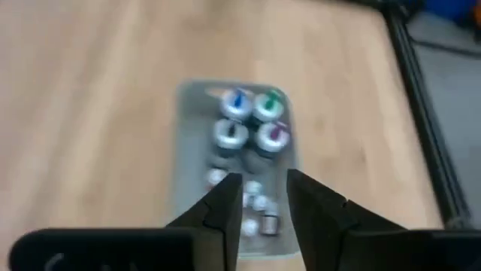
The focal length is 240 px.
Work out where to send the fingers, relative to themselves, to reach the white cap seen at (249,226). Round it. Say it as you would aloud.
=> Left zero centimetres, down fifteen centimetres and forward fifteen centimetres
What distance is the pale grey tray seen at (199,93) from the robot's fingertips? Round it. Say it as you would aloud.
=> Twenty-three centimetres
